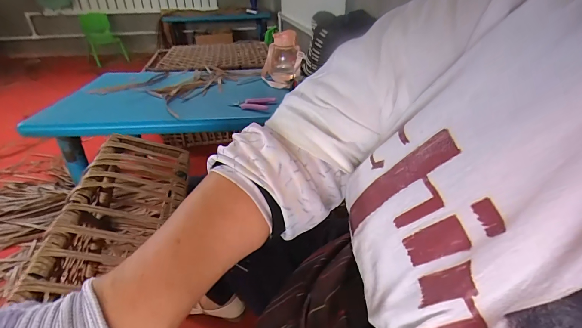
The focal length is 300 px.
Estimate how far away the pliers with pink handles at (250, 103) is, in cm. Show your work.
Endpoints: (229, 105), (275, 103)
Actual size ~ 14.2 cm
Size in the image = sqrt((275 - 229)**2 + (105 - 103)**2) = 46 px
Depth = focal length * actual size / size in the image = 300 * 14.2 / 46 = 92.6 cm
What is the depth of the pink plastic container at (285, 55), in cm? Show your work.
Endpoints: (284, 30), (284, 88)
Actual size ~ 20.2 cm
Size in the image = 88 - 30 = 58 px
Depth = focal length * actual size / size in the image = 300 * 20.2 / 58 = 104.5 cm
